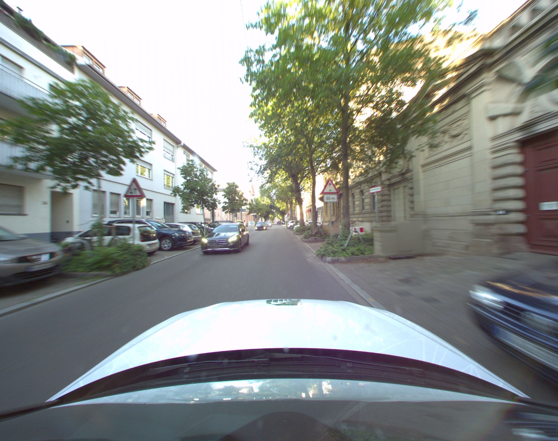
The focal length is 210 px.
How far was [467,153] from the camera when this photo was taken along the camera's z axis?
8.99 meters

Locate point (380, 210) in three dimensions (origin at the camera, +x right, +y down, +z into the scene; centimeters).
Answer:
(805, -78, 1695)

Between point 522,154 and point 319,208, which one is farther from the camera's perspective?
point 319,208

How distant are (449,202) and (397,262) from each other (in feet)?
19.3

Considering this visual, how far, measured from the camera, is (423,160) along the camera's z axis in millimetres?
11795

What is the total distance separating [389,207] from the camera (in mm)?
15833

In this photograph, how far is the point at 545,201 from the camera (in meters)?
6.69

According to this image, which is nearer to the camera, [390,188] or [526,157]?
[526,157]

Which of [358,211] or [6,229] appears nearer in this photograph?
[6,229]

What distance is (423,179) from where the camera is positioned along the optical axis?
11.8 meters

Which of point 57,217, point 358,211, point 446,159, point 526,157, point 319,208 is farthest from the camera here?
point 319,208

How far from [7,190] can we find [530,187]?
66.6 feet

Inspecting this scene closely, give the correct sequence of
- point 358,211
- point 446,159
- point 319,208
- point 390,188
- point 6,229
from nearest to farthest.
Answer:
point 6,229, point 446,159, point 390,188, point 358,211, point 319,208

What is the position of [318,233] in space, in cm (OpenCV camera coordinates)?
(293, 95, 1587)

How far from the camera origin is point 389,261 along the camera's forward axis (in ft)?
23.2

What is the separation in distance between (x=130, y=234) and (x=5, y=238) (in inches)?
146

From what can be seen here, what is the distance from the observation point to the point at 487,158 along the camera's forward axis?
8.02 meters

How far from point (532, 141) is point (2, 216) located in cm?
2030

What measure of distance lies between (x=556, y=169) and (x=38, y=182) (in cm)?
2054

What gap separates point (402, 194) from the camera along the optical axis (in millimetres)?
14439

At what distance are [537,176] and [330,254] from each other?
7.11m

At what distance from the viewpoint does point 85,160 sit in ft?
22.7

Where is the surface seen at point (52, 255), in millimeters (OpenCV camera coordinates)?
(-5532, 840, 5306)
